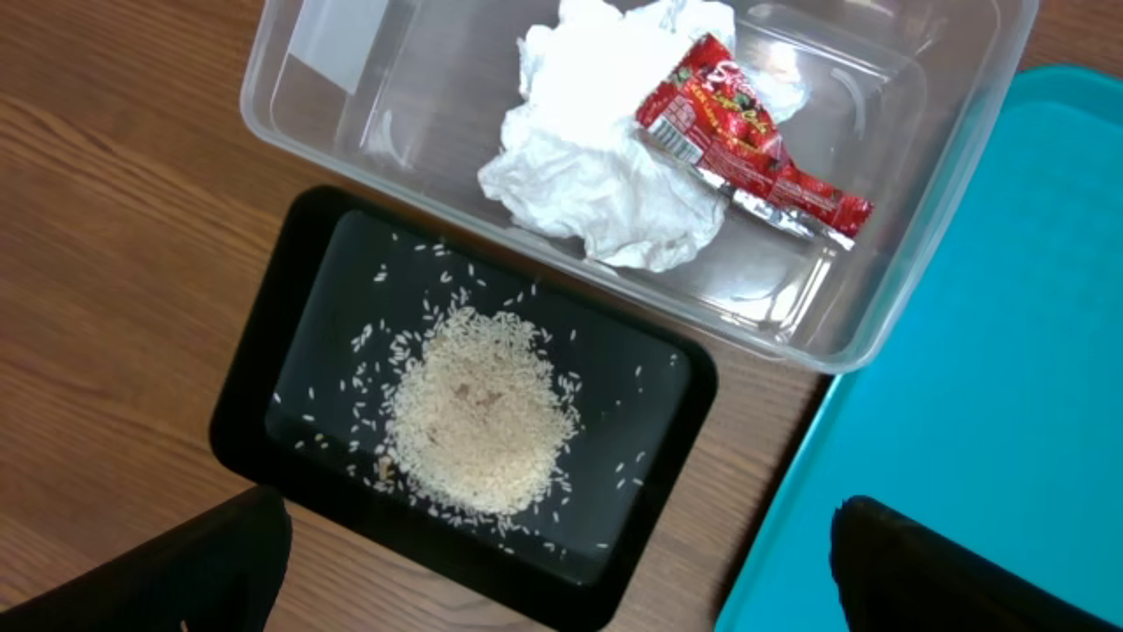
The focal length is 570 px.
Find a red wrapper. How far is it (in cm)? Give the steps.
Position in the image: (704, 116)
Edges: (670, 74), (814, 218)
Size in pixels = √((814 − 670)² + (218 − 74)²) = 204 px
Actual size ≈ 11.0 cm
Depth = focal length × actual size ÷ size in pixels = 570 × 11.0 ÷ 204 = 30.7 cm
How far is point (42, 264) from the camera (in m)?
0.409
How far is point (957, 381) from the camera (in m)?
0.333
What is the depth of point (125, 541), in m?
0.411
